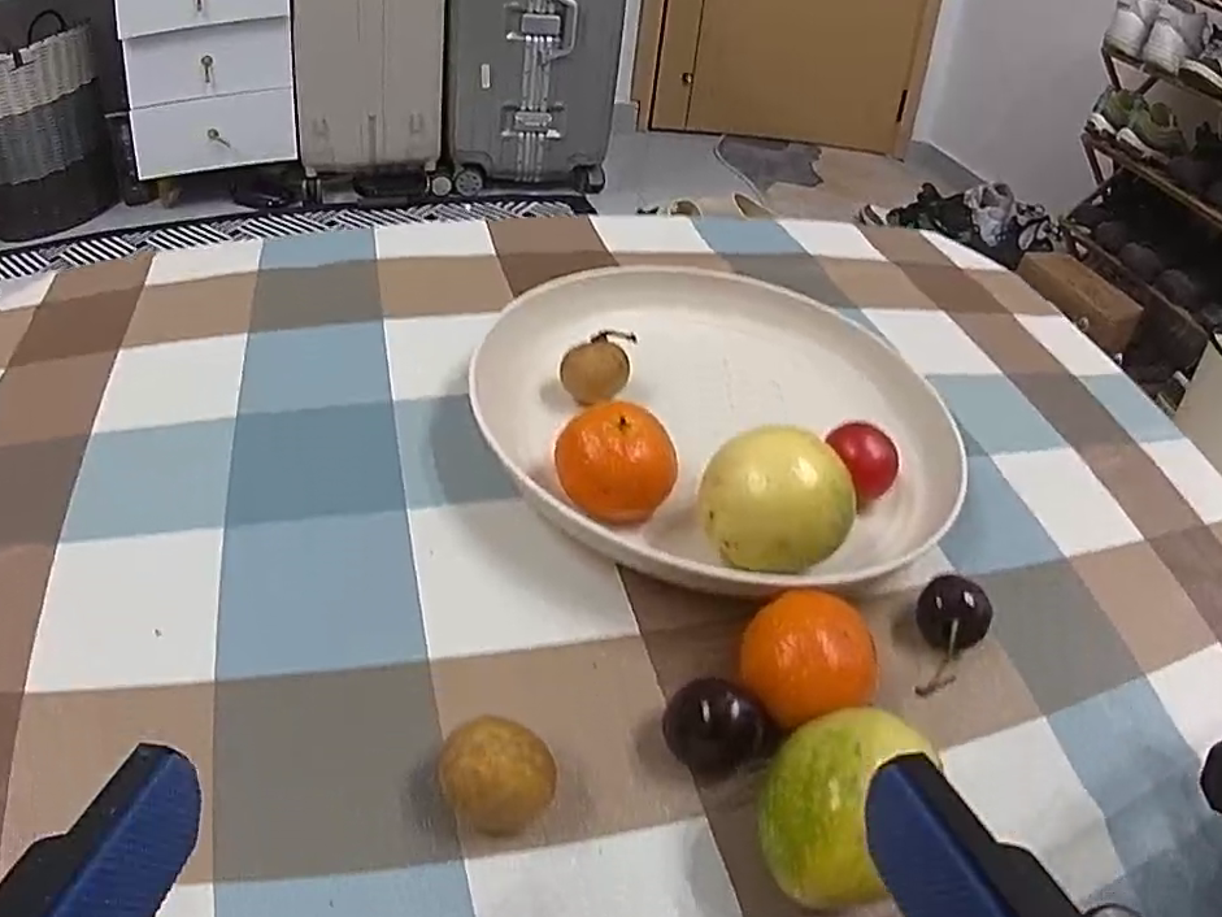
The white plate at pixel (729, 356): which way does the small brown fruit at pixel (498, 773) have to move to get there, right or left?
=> right
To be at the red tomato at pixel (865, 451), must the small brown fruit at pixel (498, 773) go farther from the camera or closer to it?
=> farther
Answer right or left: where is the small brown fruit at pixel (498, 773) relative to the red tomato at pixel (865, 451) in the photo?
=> left
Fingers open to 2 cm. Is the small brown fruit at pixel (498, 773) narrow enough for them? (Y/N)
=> N
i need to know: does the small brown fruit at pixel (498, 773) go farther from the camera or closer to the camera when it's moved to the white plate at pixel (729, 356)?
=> farther
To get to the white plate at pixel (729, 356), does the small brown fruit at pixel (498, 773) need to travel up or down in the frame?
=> up
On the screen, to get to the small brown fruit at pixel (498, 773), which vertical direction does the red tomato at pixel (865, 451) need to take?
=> down
